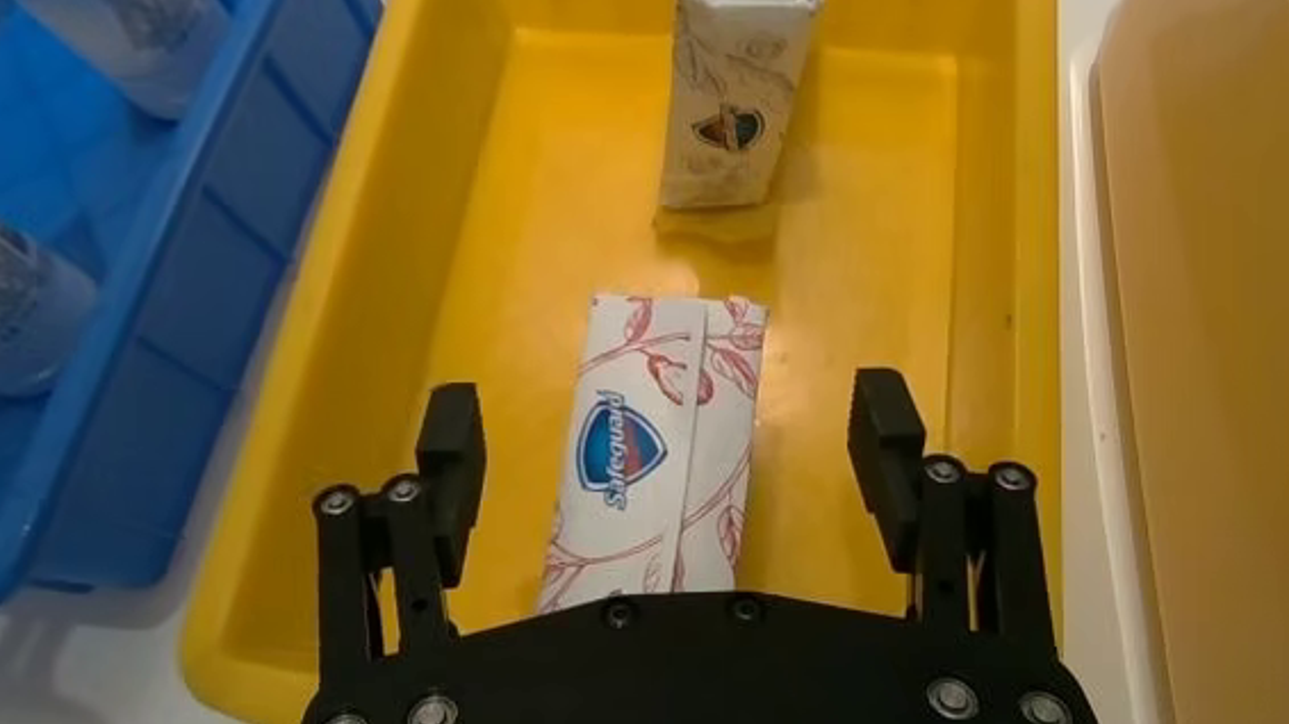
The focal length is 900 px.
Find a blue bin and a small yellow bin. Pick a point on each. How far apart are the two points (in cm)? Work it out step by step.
Blue bin: at (64, 488), depth ≈ 21.3 cm
Small yellow bin: at (488, 199), depth ≈ 30.4 cm
Difference across the image ≈ 12.0 cm
Depth difference = 30.4 - 21.3 = 9.1 cm
Distance = √(difference across the image² + depth difference²) = √(12.0² + 9.1²) = 15.1 cm
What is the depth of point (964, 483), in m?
0.153
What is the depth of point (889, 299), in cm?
27.4
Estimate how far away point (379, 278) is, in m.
0.246
